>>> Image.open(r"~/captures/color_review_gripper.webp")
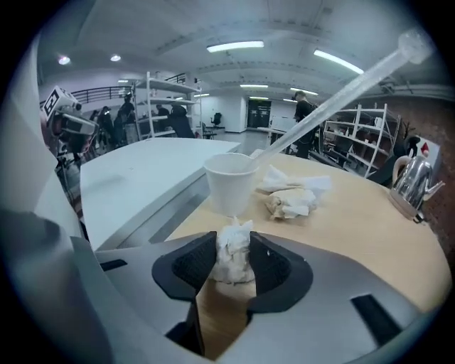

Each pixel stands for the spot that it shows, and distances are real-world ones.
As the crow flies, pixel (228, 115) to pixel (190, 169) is 272.7 inches.
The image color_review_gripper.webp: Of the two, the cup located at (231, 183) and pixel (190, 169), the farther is pixel (190, 169).
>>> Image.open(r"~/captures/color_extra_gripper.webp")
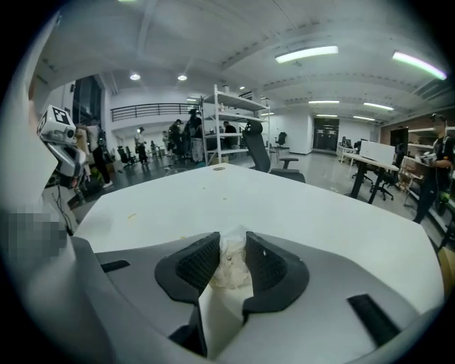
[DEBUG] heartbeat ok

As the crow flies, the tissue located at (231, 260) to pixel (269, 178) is 11.4 inches.
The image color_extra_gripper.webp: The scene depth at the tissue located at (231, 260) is 3.8 inches.
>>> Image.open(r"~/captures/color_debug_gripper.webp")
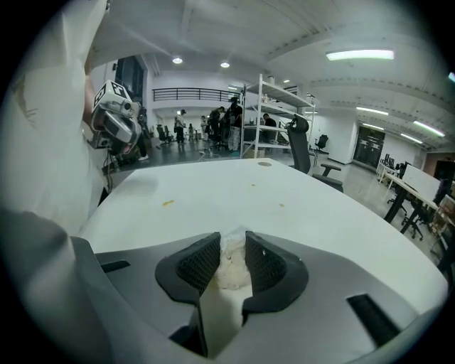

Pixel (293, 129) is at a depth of 33.9 inches.
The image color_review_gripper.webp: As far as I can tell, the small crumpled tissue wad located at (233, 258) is 3.7 inches from the camera.
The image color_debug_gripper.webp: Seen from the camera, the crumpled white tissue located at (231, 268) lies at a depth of 3.8 inches.
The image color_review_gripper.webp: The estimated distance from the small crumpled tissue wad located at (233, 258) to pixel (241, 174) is 3.4 inches.
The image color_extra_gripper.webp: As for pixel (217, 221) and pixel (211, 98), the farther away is pixel (211, 98).
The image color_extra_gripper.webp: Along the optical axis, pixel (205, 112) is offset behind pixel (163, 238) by 81.4 inches.
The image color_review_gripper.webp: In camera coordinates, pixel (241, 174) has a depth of 4.4 inches.
